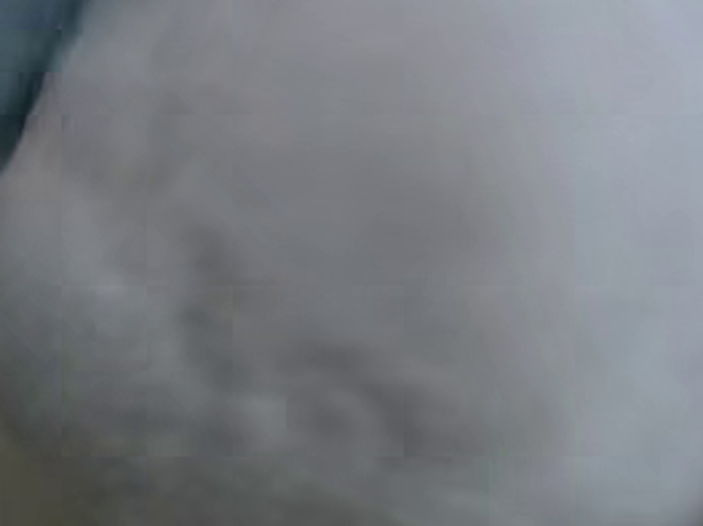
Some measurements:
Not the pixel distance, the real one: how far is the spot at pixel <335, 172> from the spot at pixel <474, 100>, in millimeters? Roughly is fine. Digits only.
10
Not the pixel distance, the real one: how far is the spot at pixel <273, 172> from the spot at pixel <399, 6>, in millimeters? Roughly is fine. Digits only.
15
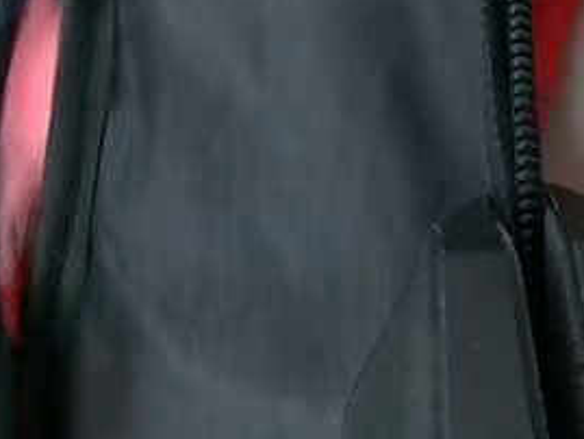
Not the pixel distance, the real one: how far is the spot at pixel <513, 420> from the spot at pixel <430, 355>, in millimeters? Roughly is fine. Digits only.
8
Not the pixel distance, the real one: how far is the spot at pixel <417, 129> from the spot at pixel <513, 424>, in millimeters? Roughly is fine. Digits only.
50
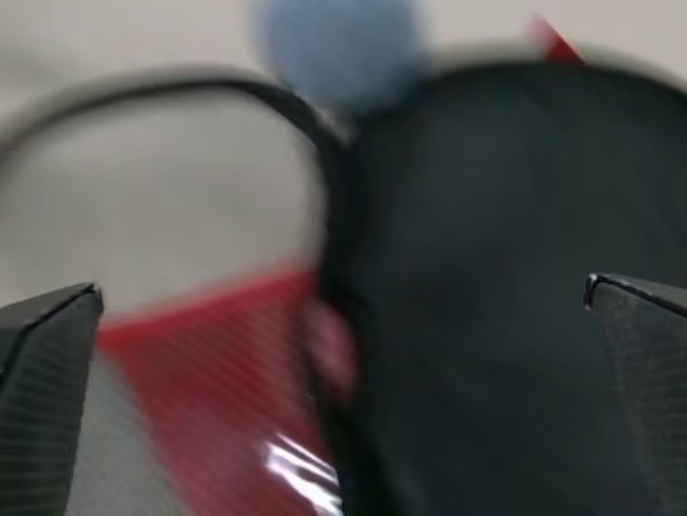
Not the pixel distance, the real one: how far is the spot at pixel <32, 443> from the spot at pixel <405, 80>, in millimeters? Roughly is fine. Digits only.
286
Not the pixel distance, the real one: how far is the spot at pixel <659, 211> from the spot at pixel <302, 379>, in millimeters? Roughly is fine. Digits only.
151
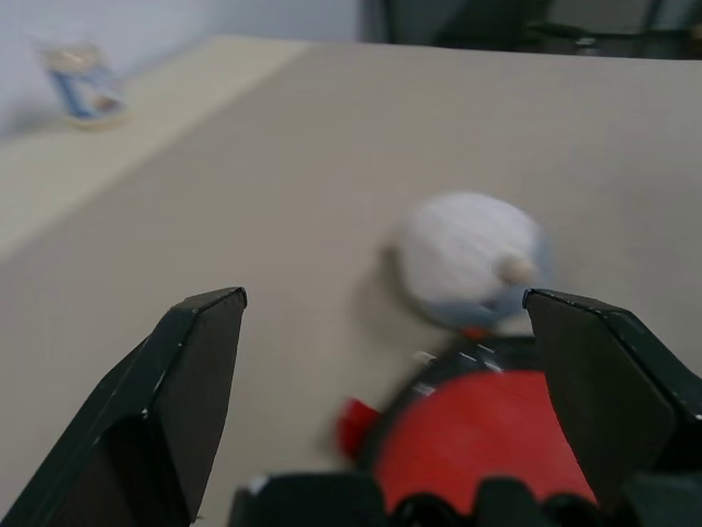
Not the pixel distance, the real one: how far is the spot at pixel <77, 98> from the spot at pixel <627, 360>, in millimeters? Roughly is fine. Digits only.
606
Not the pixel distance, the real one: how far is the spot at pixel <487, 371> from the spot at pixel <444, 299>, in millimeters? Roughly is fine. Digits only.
43
